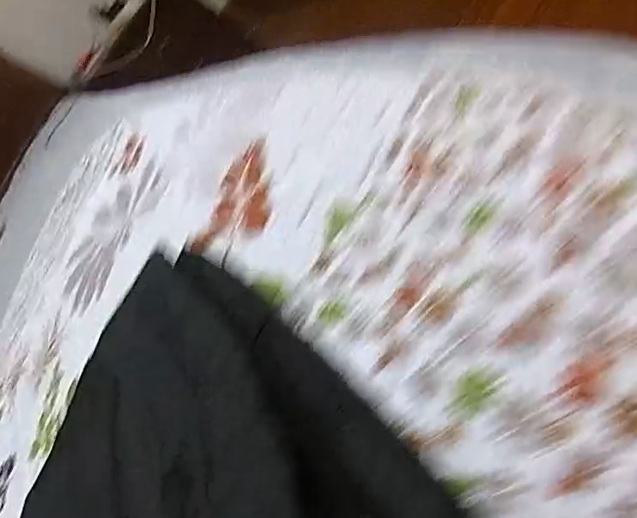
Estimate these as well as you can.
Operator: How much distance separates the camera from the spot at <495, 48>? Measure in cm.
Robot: It's roughly 21.3 cm from the lens.
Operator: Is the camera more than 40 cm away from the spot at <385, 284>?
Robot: nope
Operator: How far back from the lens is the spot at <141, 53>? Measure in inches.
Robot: Approximately 63.0 in.
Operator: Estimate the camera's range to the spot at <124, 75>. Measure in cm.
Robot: It's roughly 158.8 cm from the lens.
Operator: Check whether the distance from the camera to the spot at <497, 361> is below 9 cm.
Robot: nope
